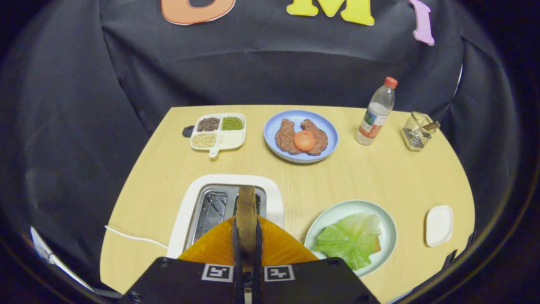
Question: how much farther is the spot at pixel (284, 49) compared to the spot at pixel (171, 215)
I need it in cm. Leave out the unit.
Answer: 24

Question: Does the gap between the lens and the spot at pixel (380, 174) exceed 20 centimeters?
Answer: Yes

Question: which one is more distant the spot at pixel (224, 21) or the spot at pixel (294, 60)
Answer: spot at pixel (294, 60)

